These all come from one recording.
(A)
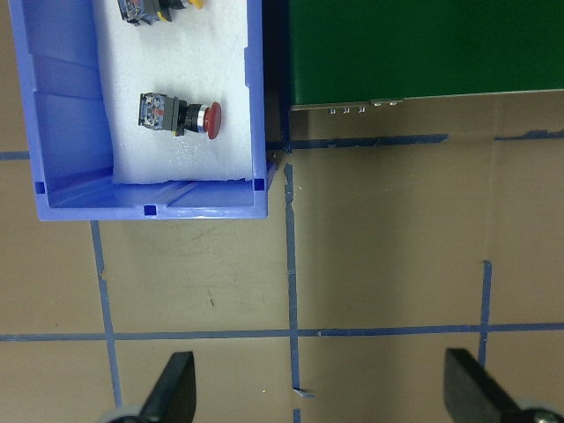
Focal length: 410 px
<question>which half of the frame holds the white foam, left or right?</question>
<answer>left</answer>
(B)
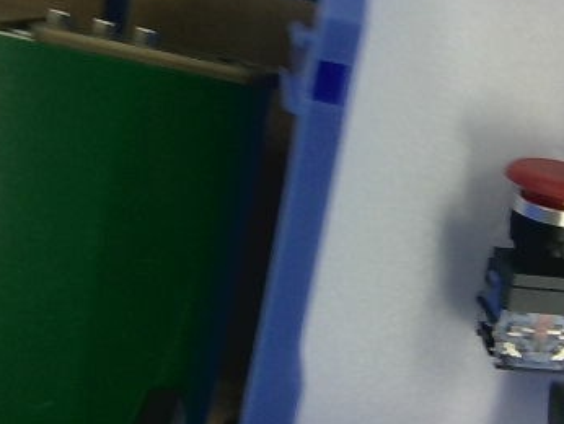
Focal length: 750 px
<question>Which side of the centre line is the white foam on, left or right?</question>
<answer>right</answer>
